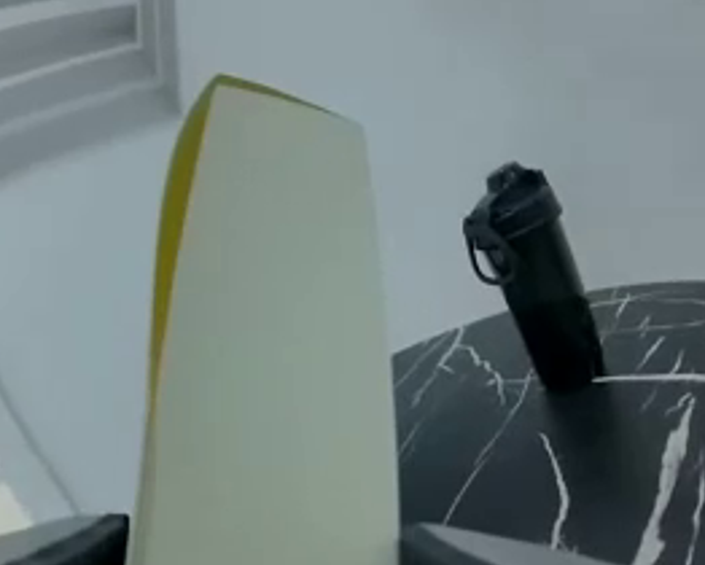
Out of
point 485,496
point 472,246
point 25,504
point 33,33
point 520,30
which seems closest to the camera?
point 485,496

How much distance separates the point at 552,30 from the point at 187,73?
1.072 meters

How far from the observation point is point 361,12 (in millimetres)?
773

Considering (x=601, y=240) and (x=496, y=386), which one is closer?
(x=496, y=386)

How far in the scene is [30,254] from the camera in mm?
911

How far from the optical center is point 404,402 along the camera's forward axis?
0.515m

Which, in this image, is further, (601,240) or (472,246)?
(601,240)

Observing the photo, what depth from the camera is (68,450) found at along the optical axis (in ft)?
2.768

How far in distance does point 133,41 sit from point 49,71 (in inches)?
13.34

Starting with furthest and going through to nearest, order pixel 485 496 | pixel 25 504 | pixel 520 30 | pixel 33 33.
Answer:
pixel 33 33 → pixel 25 504 → pixel 520 30 → pixel 485 496

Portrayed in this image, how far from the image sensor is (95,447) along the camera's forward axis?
88.9 centimetres

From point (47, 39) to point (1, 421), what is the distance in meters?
1.250

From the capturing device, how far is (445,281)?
93.1cm

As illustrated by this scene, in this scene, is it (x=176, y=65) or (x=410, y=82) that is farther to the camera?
(x=176, y=65)

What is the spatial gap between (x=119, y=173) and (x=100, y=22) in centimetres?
60.3

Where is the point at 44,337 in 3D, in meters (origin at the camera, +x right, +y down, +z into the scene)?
(-0.817, 0.134, 0.882)

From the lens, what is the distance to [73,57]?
1.127m

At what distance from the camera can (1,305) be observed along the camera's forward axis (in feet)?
2.718

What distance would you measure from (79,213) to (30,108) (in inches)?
16.35

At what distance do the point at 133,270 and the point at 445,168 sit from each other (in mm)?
884

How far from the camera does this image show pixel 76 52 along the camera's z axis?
3.721 ft

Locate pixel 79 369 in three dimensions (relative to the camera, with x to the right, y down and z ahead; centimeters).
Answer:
(-73.1, 22.8, 91.9)

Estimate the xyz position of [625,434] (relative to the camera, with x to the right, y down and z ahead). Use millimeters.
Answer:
(213, 108, 284)
